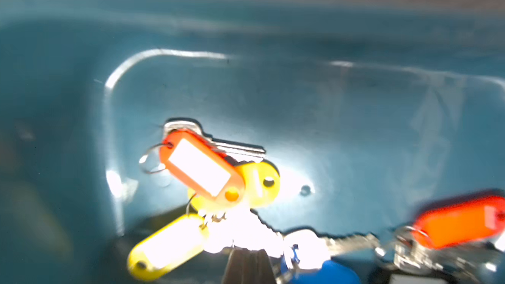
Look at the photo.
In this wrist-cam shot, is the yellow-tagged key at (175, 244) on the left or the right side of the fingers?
Left
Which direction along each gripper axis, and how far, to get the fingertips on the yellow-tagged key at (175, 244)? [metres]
Left: 0.047 m; down: 0.037 m; forward: 0.035 m
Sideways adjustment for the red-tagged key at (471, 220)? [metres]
Right: 0.109 m
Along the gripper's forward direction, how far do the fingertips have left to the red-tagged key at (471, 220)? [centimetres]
3.2 cm
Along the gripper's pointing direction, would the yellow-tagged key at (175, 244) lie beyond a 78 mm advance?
Nope
